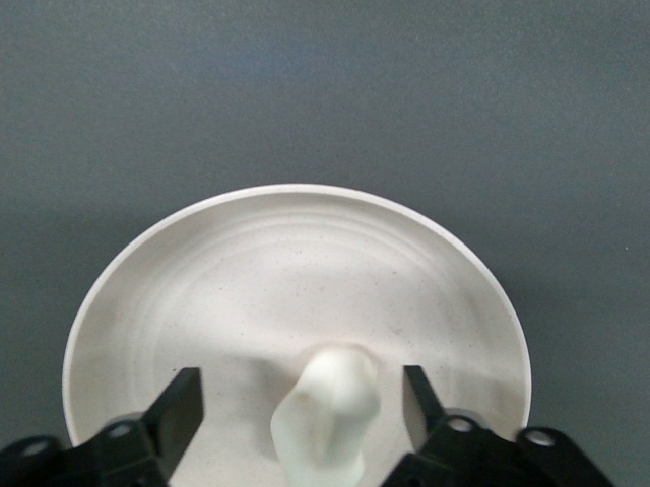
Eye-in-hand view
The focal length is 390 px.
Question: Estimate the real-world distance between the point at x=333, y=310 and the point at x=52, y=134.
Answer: 14.1 centimetres

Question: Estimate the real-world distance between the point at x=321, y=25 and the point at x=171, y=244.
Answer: 10.6 centimetres

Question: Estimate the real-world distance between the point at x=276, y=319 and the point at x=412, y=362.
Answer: 6.8 centimetres

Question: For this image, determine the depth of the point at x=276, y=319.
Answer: 18.1 centimetres

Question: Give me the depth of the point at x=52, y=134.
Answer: 16.2 centimetres

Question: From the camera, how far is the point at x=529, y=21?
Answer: 15.2 centimetres

